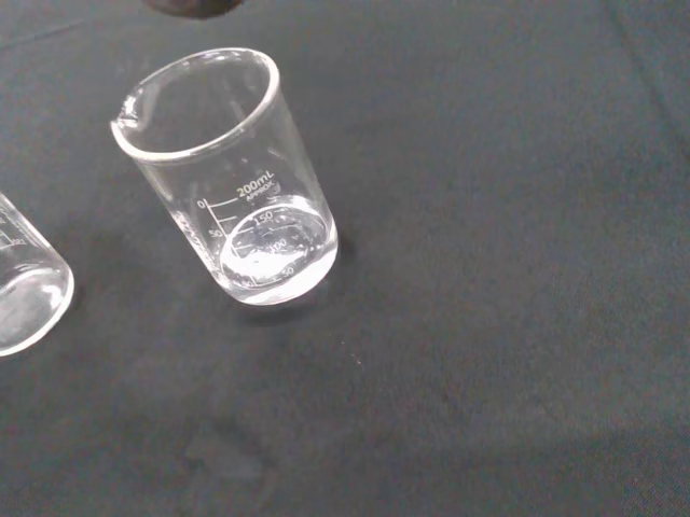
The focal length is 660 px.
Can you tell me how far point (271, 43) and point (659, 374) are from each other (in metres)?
0.329

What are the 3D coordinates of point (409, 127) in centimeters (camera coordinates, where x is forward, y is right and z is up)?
(36.0, 3.3, 7.2)

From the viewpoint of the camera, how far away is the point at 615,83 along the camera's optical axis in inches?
13.45

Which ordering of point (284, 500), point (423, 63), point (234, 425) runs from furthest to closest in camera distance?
point (423, 63), point (234, 425), point (284, 500)

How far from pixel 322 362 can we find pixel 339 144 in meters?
0.139

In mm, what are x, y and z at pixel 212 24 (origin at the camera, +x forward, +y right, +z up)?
(489, -100, 174)

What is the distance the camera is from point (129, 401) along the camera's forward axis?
0.953ft

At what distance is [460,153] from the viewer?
33.7 cm

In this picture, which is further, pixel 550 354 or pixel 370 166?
pixel 370 166

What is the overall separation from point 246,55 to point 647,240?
18.2 cm

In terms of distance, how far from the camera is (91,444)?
0.923ft

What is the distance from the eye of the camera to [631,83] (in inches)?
13.34

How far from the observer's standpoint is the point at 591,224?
11.37 inches

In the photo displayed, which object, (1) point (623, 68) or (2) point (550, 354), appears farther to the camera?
(1) point (623, 68)

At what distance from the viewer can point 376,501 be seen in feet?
0.770

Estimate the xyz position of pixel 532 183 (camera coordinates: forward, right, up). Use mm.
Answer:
(312, 87, 36)

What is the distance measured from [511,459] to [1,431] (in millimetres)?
223

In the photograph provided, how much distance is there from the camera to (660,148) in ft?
1.007

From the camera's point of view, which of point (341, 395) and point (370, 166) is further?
point (370, 166)

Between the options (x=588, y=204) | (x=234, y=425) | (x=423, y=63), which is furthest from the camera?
(x=423, y=63)

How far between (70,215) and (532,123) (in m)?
0.264

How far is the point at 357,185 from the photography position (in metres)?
0.341

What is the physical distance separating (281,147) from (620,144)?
0.165 meters
